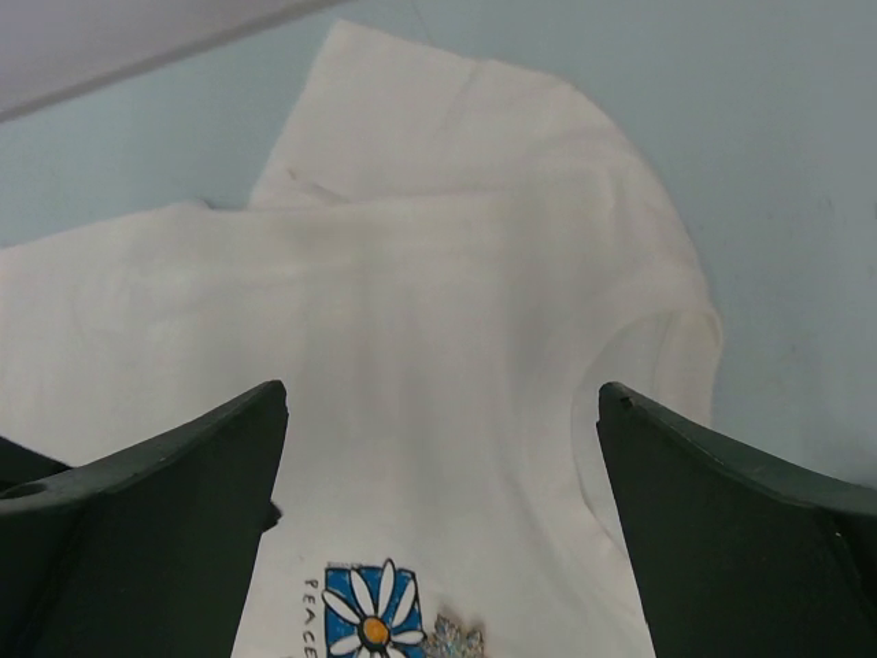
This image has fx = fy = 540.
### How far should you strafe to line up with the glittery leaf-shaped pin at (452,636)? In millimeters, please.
right by 6

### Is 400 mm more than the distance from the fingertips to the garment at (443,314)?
Yes

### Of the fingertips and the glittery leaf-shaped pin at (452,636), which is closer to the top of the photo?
The fingertips

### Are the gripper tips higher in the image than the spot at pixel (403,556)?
Yes

